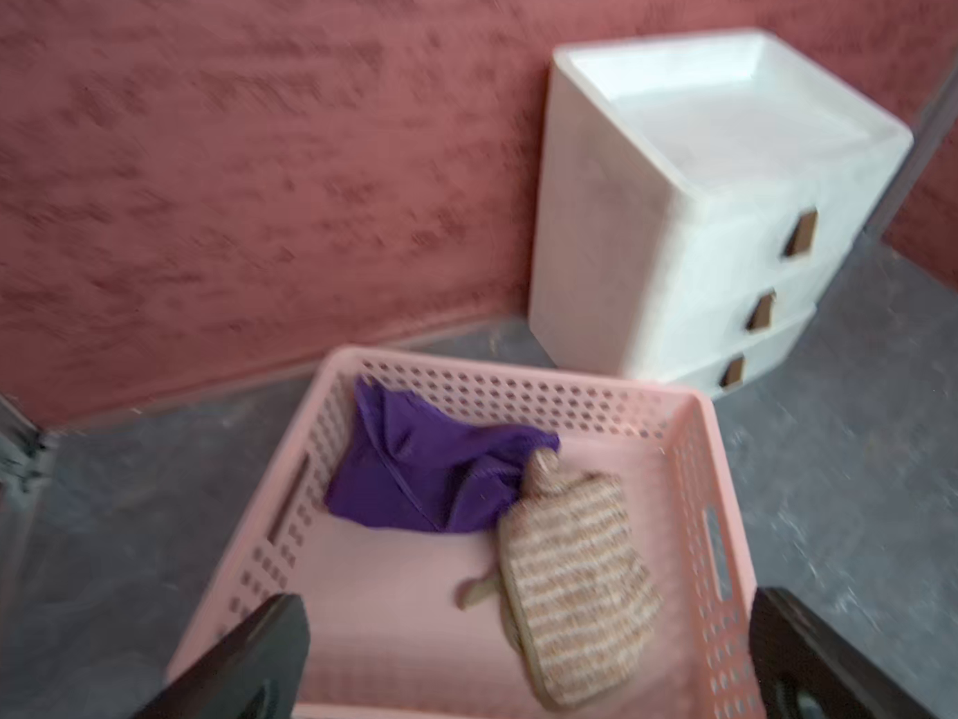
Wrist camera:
lateral correction for the pink basket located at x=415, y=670 - left
Cam-frame gripper up/down to face the pink basket - down
the purple dishcloth lateral side relative to the gripper - left
end effector to the pink basket axial - 5 inches
the fabric located at x=581, y=595 depth from viewpoint - 13 inches
forward reach from the jaw tips to the purple dishcloth - 10 inches
